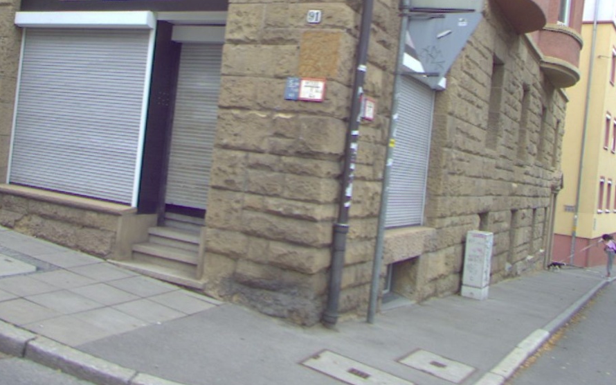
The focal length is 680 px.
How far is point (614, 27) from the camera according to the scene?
106ft

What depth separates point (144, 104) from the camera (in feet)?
24.2

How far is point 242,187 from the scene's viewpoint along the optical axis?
662cm

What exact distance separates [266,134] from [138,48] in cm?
203

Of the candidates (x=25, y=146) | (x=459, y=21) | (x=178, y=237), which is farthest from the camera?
(x=25, y=146)

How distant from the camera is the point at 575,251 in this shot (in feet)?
106

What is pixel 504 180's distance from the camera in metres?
15.3

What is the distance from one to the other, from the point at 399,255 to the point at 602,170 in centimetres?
2766

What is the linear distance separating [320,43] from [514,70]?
378 inches

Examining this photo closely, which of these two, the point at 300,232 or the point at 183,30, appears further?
the point at 183,30

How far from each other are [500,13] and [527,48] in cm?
336

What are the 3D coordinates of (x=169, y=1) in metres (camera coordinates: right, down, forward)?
(-1.49, -1.99, 7.15)

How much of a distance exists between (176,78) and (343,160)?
239 cm

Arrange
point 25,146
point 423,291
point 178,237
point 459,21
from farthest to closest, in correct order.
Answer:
point 423,291 → point 25,146 → point 178,237 → point 459,21

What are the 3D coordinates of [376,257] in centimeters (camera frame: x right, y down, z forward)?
(72, 68, 769)

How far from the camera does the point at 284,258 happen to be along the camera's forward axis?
6.43 metres

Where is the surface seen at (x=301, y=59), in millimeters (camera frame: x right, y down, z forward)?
(-73, -1199, 6383)

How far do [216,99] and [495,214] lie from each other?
859cm

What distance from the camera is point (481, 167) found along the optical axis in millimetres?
12512

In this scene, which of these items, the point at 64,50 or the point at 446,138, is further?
the point at 446,138

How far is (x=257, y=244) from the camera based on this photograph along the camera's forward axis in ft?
21.5

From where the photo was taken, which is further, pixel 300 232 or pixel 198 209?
pixel 198 209

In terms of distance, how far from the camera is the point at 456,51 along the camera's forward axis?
7016mm
